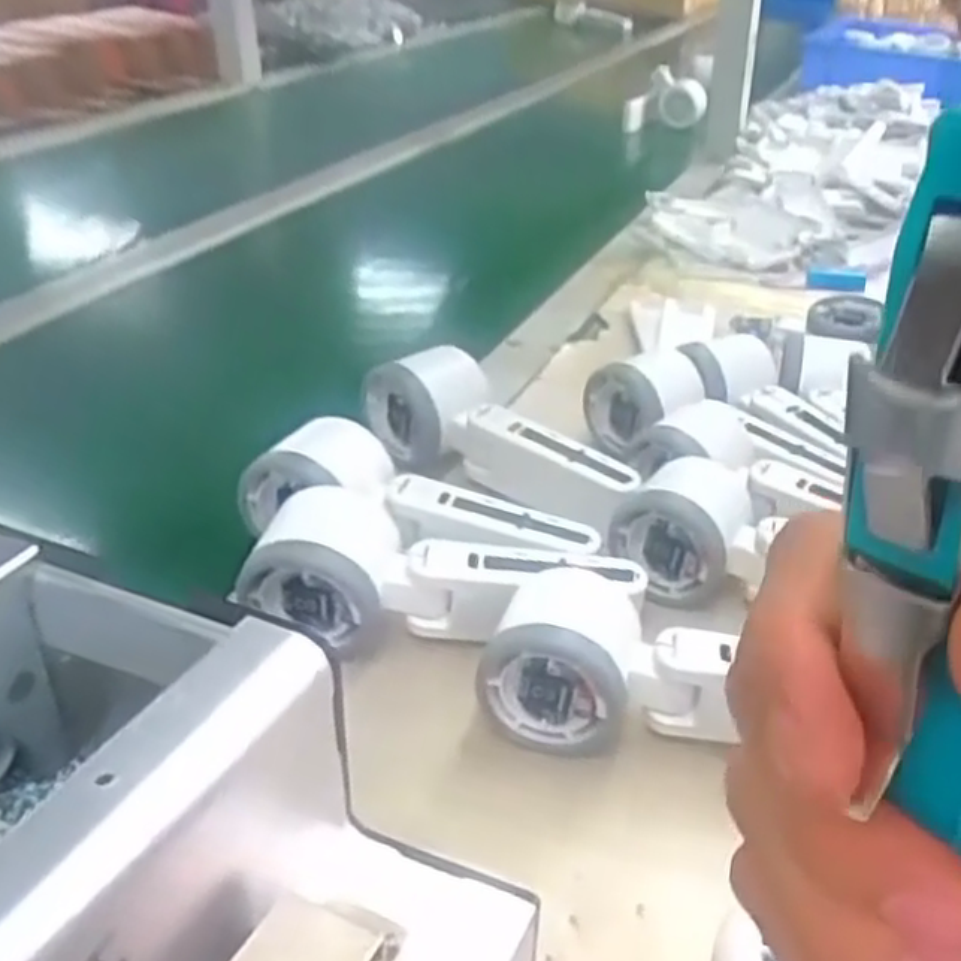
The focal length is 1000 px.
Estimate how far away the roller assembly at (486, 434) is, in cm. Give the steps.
Opposite edges: (392, 360), (602, 507)
Real size ≈ 14.0 cm
Size in the image = √((602 - 392)² + (507 - 360)²) = 256 px
Depth = focal length · real size / size in the image = 1000 · 14.0 / 256 = 54.7 cm
